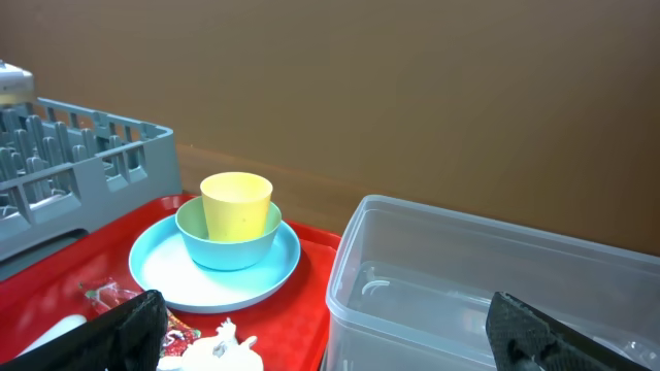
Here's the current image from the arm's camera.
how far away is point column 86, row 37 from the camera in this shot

The camera is 69.1 cm from point column 86, row 37.

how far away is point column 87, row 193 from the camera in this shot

The camera is 36.9 cm from point column 87, row 193.

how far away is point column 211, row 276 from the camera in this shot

The camera is 35.7 cm from point column 211, row 276.

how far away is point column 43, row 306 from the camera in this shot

The camera is 30.2 cm from point column 43, row 306.

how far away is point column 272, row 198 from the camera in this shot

The camera is 54.3 cm from point column 272, row 198.

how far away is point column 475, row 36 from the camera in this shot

The camera is 48.3 cm from point column 475, row 36.

